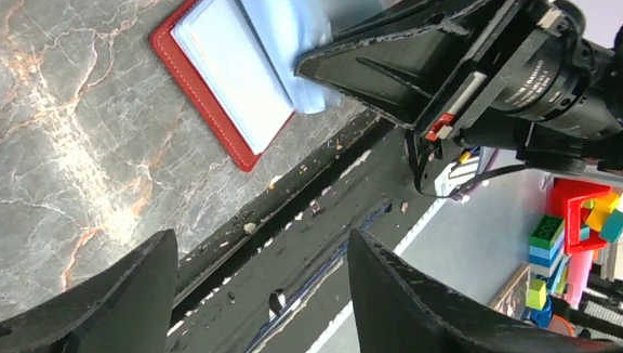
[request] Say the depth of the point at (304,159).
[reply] 34.6 cm
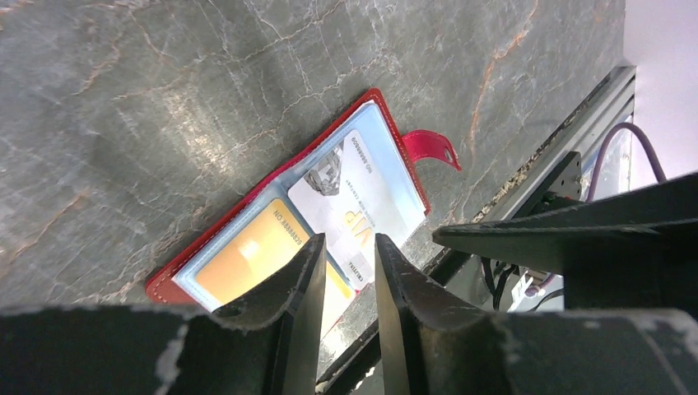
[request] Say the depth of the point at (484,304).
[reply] 35.8 cm
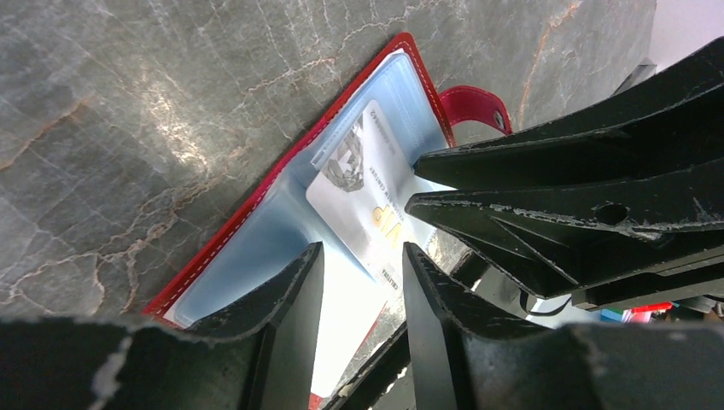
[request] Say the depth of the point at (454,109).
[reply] 19.4 cm
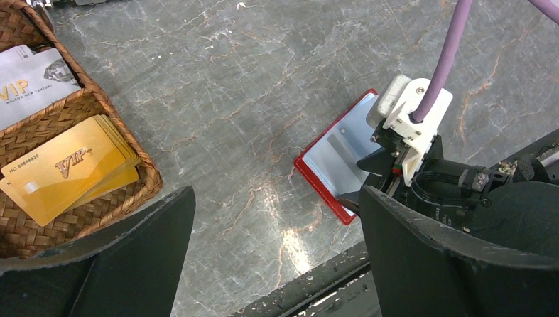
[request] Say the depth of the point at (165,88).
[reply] 33.9 cm
